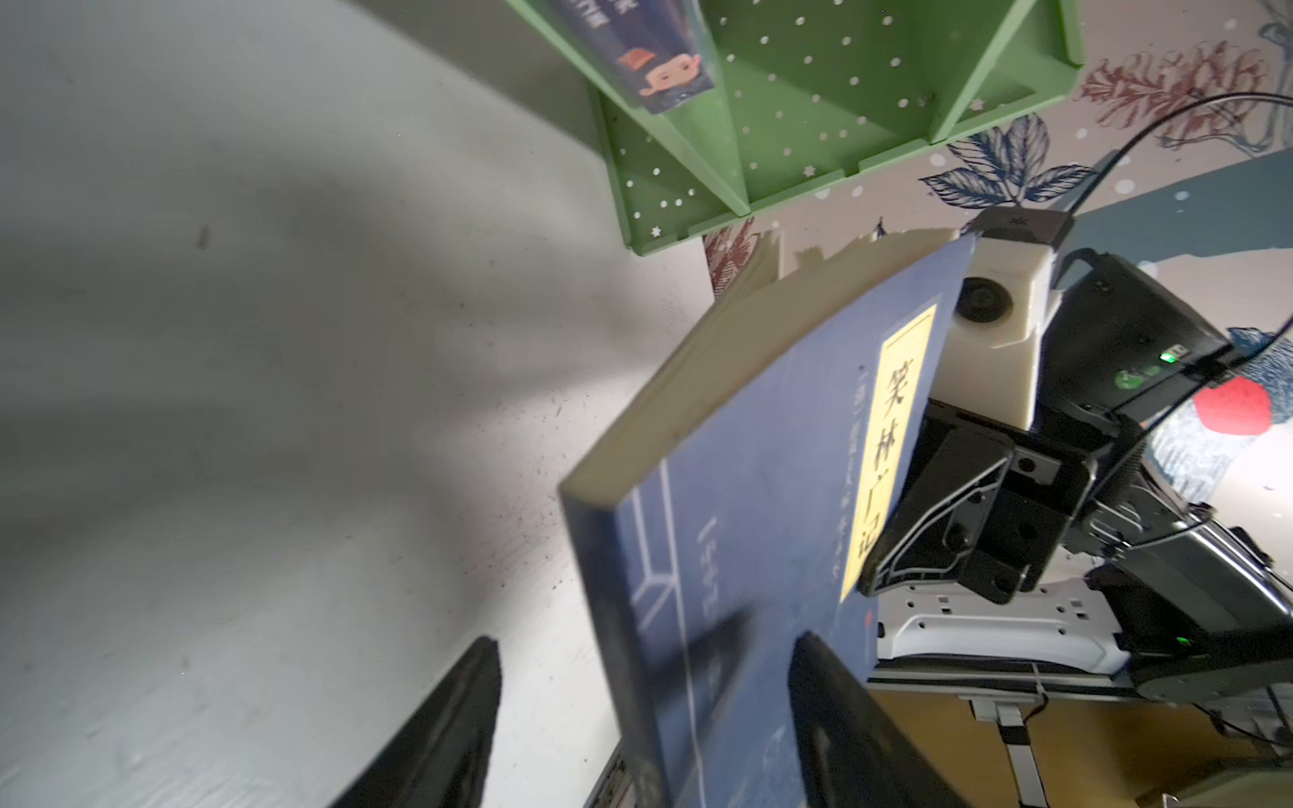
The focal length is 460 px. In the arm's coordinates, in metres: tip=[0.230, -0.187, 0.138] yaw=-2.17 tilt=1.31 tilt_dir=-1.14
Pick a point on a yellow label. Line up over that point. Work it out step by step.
Yellow label: pixel (904, 346)
Spot straight below the gripper: (283, 664)
Error right in the image ≈ 0.014 m
Error up in the image ≈ 0.059 m
Image right, in the arm's axes = (cos(yaw), sin(yaw)) = (cos(-2.17), sin(-2.17)) = (-0.564, -0.826)
Image up, in the arm's axes = (-sin(yaw), cos(yaw)) = (0.826, -0.564)
Move = error right * image right + error up * image up = 0.014 * (-0.564, -0.826) + 0.059 * (0.826, -0.564) = (0.041, -0.045) m
New position = tip + move = (0.230, -0.187) + (0.041, -0.045) = (0.271, -0.232) m
Length of the move = sqrt(0.041^2 + (-0.045)^2) = 0.061 m
Lined up before the move (within 0.02 m)? 0.061 >= 0.02, so no
